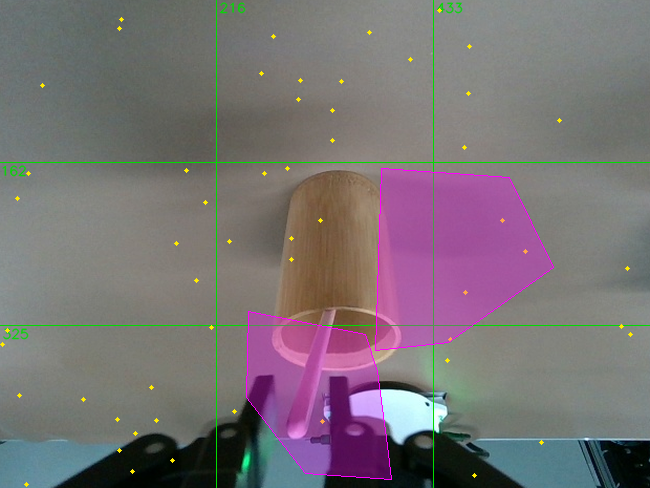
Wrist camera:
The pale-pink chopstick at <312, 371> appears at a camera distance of 18cm.
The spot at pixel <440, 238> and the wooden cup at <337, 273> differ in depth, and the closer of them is the wooden cup at <337, 273>.
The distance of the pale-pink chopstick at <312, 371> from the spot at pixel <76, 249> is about 32cm.
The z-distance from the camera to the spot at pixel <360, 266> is 26cm.
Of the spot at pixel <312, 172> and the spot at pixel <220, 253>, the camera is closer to the spot at pixel <312, 172>.
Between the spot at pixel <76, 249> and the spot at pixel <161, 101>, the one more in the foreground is the spot at pixel <161, 101>.
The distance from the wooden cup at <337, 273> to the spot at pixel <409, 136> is 12cm.
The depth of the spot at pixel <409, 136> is 29cm.
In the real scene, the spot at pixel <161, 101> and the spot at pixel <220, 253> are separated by 16cm, point to point.
